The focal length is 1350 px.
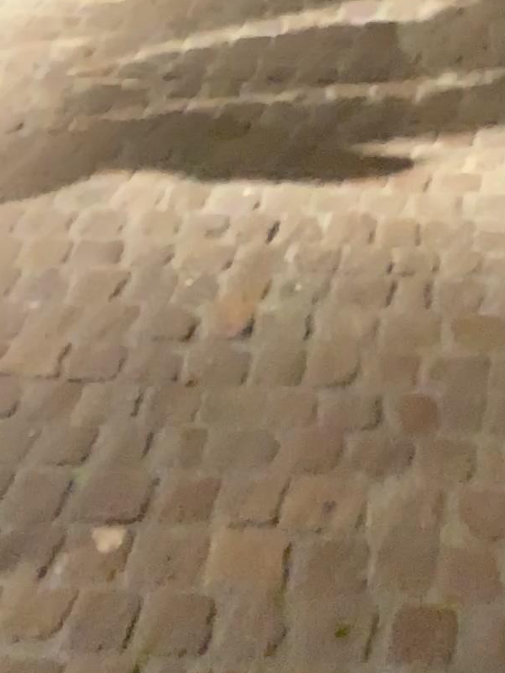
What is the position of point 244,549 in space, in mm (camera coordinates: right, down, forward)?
(-9, 287, 1923)

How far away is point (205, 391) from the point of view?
223 cm

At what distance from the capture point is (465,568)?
1.86 m

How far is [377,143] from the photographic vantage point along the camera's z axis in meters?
2.90

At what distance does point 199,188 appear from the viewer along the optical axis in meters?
2.77

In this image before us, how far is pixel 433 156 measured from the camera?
9.29 ft

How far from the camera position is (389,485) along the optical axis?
78.8 inches

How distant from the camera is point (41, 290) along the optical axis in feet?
8.22

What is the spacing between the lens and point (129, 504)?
202 centimetres

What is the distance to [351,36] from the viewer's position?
340 cm
